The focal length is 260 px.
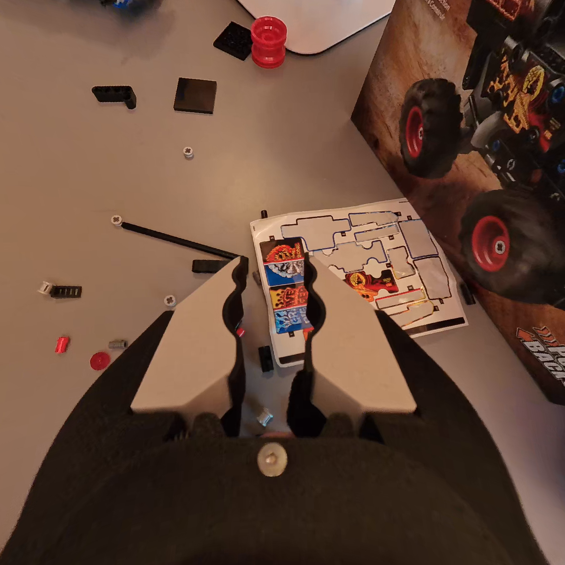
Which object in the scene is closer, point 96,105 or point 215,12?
point 96,105

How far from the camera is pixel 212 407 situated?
0.068 metres

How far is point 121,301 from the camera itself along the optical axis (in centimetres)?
17.3

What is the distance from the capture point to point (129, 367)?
7.0 cm

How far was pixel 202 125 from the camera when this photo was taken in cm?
21.2

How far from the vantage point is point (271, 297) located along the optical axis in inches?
7.02

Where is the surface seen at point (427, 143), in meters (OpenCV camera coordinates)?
(0.095, -0.091, 0.170)

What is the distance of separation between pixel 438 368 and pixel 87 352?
0.195 meters

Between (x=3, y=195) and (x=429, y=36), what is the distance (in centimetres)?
29.7

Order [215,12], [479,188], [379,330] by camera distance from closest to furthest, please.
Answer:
1. [379,330]
2. [479,188]
3. [215,12]

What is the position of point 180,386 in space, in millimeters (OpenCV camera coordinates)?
(-27, 27, 66)

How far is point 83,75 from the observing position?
0.700 ft

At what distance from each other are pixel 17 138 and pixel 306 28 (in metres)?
0.266

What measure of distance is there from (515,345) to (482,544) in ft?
0.631

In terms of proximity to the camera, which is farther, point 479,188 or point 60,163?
point 60,163

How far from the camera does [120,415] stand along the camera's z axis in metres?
0.059

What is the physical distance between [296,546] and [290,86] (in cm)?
28.7

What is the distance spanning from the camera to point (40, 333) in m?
0.163

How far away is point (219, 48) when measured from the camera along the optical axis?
0.232 metres

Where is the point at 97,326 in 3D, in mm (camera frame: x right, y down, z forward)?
(-123, 30, 168)

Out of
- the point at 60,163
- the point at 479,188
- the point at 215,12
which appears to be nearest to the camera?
the point at 479,188

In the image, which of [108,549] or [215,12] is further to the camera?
[215,12]

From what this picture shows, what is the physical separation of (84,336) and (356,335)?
0.176 meters
